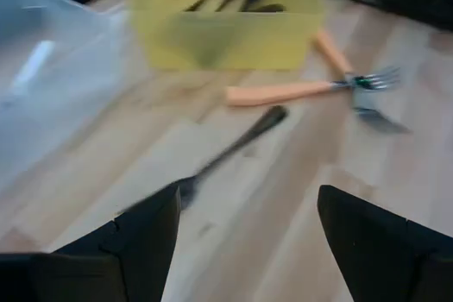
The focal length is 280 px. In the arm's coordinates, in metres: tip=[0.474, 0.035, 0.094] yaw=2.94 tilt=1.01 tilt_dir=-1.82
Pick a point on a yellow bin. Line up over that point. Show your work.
Yellow bin: at (192, 40)
Going straight down, the gripper lands at: (230, 265)
Error right in the picture ≈ -0.036 m
Error up in the picture ≈ 0.193 m
Picture right, in the arm's axes = (cos(yaw), sin(yaw)) = (cos(2.94), sin(2.94)) = (-0.980, 0.200)
Picture up, in the arm's axes = (-sin(yaw), cos(yaw)) = (-0.200, -0.980)
Move = error right × picture right + error up × picture up = -0.036 × (-0.980, 0.200) + 0.193 × (-0.200, -0.980) = (-0.003, -0.196) m
Goal = tip + move = (0.474, 0.035) + (-0.003, -0.196) = (0.471, -0.161) m
Distance to move = √((-0.003)² + (-0.196)²) = 0.196 m
Lined up before the move (within 0.02 m)? 0.196 ≥ 0.02, so no
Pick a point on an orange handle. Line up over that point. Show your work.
Orange handle: at (242, 96)
Going straight down, the gripper lands at: (230, 265)
Error right in the picture ≈ 0.013 m
Error up in the picture ≈ 0.149 m
Picture right, in the arm's axes = (cos(yaw), sin(yaw)) = (cos(2.94), sin(2.94)) = (-0.980, 0.200)
Picture up, in the arm's axes = (-sin(yaw), cos(yaw)) = (-0.200, -0.980)
Move = error right × picture right + error up × picture up = 0.013 × (-0.980, 0.200) + 0.149 × (-0.200, -0.980) = (-0.043, -0.143) m
Goal = tip + move = (0.474, 0.035) + (-0.043, -0.143) = (0.431, -0.108) m
Distance to move = √((-0.043)² + (-0.143)²) = 0.149 m
Lined up before the move (within 0.02 m)? 0.149 ≥ 0.02, so no
